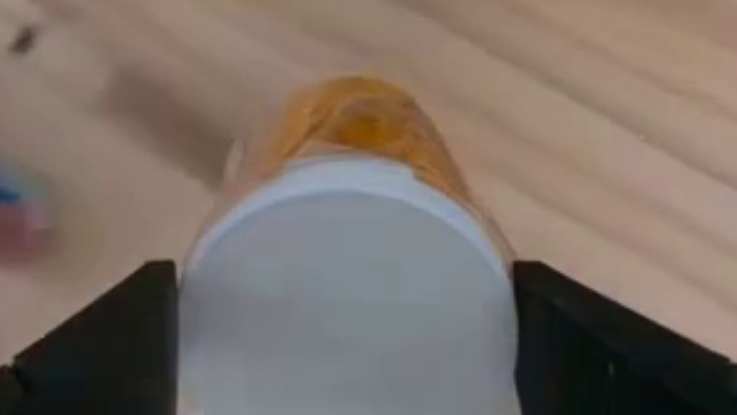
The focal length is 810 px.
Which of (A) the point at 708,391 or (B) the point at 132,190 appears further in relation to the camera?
(B) the point at 132,190

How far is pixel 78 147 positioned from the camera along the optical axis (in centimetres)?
33.7

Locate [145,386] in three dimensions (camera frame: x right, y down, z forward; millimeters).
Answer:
(-23, 18, 82)

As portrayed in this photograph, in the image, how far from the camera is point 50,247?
335 mm

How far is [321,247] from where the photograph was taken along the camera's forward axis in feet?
0.346

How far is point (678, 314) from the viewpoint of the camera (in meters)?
0.420

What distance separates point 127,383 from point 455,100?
1.293ft

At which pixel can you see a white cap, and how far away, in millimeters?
[343, 321], 109 millimeters

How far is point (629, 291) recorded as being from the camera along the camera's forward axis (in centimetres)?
42.6

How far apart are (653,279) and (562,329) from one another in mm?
352

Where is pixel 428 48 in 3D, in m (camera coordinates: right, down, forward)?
(0.033, -0.091, 0.463)

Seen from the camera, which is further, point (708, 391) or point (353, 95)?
point (353, 95)

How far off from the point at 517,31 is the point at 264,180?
36.8 cm

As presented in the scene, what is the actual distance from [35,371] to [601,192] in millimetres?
393

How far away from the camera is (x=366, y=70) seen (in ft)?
1.536

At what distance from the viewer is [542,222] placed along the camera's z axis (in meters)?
0.438

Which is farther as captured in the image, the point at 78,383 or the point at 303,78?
the point at 303,78

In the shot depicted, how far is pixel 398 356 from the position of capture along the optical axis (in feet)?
0.362
